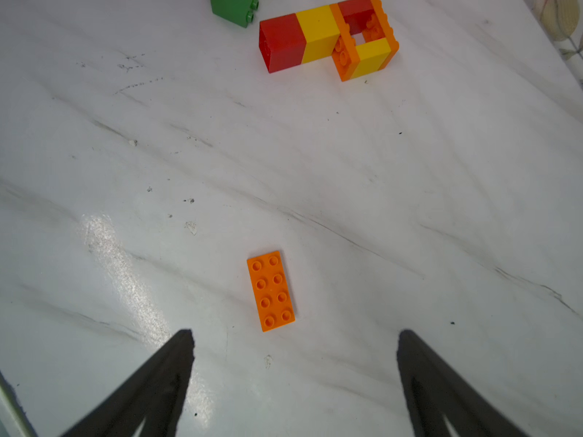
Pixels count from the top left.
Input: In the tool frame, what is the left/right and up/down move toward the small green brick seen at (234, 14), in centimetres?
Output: Left by 6.6 cm; up by 14.4 cm
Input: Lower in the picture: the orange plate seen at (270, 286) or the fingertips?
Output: The fingertips
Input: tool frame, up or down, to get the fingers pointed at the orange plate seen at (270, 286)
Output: Down
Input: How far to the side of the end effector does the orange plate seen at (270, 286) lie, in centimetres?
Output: Left by 2.5 cm
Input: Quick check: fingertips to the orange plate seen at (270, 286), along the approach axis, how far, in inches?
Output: 4.5 in
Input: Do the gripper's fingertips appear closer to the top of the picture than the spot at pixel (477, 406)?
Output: Yes
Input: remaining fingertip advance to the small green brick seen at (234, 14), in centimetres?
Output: 25.1 cm
